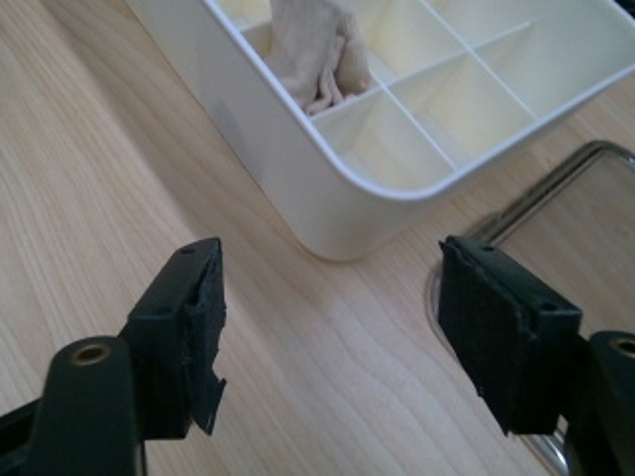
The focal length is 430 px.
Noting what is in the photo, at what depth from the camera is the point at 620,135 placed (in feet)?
1.022

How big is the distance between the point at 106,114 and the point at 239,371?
5.79 inches

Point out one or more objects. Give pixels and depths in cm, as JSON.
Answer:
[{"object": "box", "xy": [344, 199], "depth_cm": 15.4}, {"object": "metal tray", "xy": [512, 213], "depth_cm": 25.0}]

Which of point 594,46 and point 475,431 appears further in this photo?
point 594,46

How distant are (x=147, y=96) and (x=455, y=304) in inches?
7.93

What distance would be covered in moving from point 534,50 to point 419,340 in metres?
0.189

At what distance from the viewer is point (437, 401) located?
19.8 centimetres

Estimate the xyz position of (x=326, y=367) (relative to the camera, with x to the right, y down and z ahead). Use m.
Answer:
(0.004, 0.058, 0.192)

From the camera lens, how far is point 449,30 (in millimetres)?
233

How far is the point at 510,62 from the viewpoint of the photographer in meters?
0.274

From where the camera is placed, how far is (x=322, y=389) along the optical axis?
187 mm

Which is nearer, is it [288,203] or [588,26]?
[288,203]

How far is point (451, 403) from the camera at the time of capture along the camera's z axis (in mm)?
199

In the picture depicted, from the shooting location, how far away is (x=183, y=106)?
0.230m

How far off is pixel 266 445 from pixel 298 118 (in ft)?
0.420

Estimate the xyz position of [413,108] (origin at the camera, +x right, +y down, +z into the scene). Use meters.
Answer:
(0.054, -0.074, 0.248)

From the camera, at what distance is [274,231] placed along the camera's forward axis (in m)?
0.213

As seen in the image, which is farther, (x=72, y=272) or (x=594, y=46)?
(x=594, y=46)
